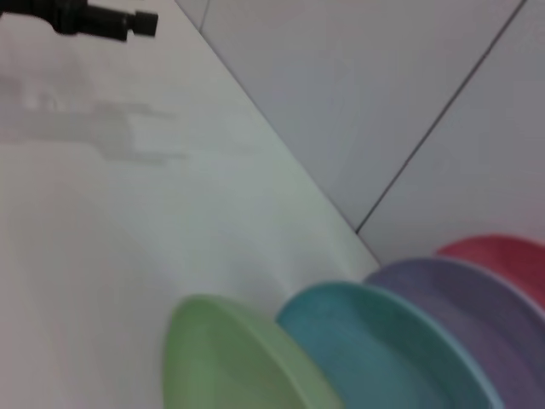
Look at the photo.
From where the picture was taken, pixel [165, 81] is about 26 inches away.
Pixel [187, 37] sits 29 inches from the camera.
In camera coordinates, pixel [365, 121] has a depth of 21 inches.
Of pixel [241, 161] and pixel [406, 274], the more distant from the viewpoint is pixel [241, 161].
From where the picture was taken, pixel [133, 60] is about 26 inches away.
The scene depth at pixel [428, 288] is 14 inches.
The straight-line distance between pixel [365, 121] and pixel [165, 81] is 11 inches.
